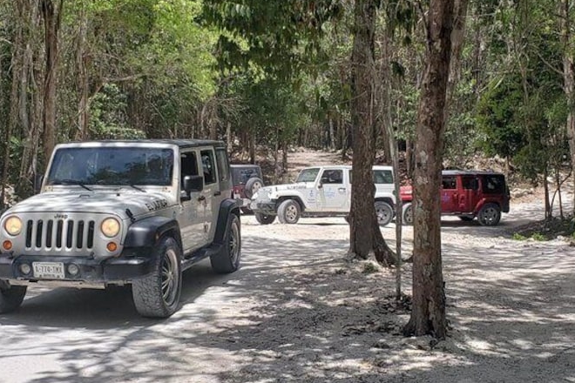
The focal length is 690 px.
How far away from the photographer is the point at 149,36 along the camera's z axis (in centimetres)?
2143

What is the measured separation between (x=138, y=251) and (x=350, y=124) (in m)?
4.84

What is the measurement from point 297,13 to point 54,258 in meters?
4.04

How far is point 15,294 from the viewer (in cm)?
788

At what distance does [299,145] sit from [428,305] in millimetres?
62827

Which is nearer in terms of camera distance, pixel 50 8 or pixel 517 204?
pixel 50 8

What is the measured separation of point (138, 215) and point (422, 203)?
3.03 m

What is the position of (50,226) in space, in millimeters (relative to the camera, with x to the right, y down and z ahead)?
(-2418, 359, 7184)

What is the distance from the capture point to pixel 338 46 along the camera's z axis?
438 inches

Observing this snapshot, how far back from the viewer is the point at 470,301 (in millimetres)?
8431

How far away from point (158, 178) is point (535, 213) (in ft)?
70.1

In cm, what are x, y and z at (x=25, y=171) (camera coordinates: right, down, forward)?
(-862, -68, 2322)

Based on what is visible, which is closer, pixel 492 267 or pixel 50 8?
pixel 492 267

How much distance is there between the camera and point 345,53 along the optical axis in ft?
41.4

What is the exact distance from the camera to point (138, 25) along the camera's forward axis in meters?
17.3

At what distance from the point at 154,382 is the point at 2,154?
2384 centimetres

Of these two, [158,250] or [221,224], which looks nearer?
[158,250]

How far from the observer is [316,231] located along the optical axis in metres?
18.0

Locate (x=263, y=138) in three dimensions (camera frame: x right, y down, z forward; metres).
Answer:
(-1.45, -3.20, 42.21)

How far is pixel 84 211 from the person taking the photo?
7.14 metres

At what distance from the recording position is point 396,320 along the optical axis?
720 cm

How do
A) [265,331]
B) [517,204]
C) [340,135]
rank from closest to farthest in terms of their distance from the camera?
[265,331]
[517,204]
[340,135]

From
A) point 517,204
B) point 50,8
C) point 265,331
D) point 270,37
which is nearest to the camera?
point 265,331
